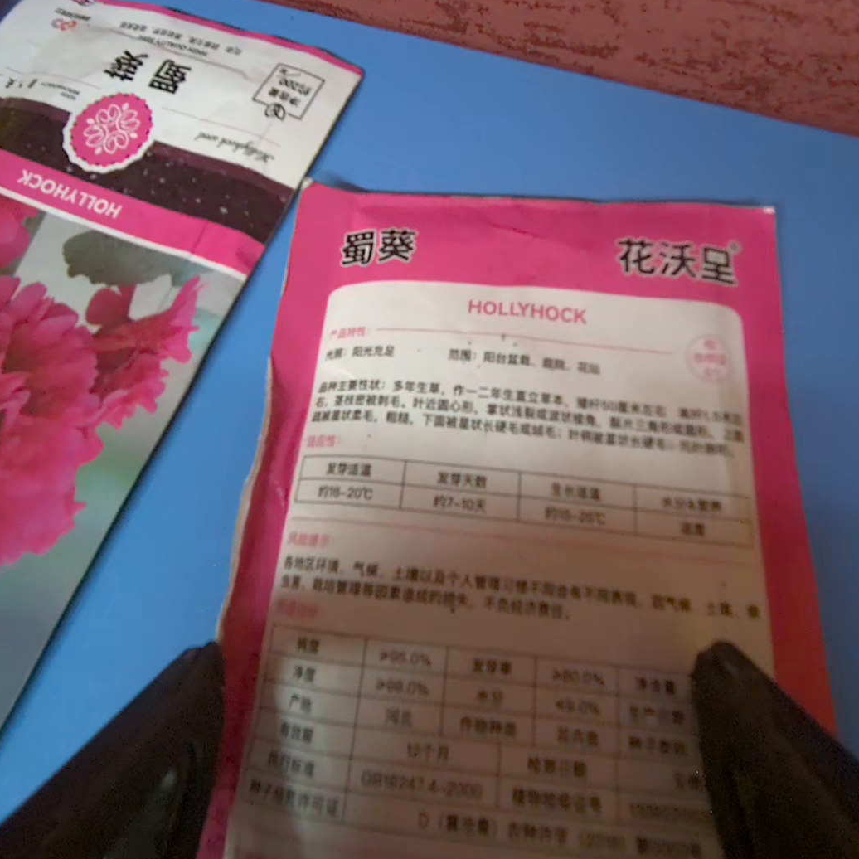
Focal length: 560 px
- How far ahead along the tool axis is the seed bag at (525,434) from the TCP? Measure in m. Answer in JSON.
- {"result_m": 0.032}
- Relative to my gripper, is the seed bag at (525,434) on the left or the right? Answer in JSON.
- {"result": "right"}
